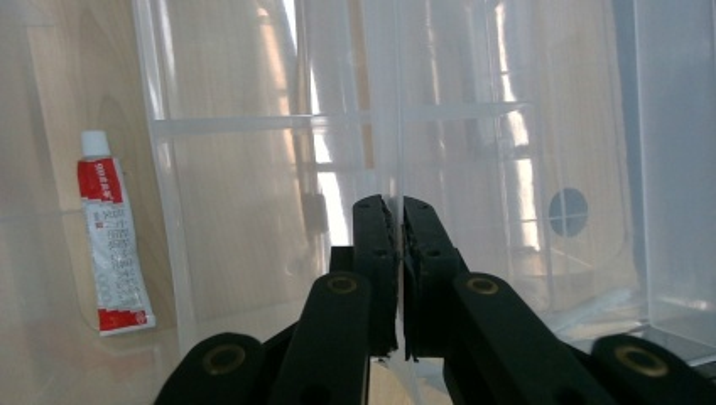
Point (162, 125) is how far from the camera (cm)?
25.7
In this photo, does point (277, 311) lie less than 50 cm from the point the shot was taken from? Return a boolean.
true
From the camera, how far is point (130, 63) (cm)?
25.0
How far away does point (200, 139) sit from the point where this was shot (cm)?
26.5
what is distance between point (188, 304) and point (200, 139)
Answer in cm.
12.0
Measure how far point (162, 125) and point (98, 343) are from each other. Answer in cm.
15.6
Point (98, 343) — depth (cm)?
24.9
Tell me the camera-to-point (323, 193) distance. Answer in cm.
29.0
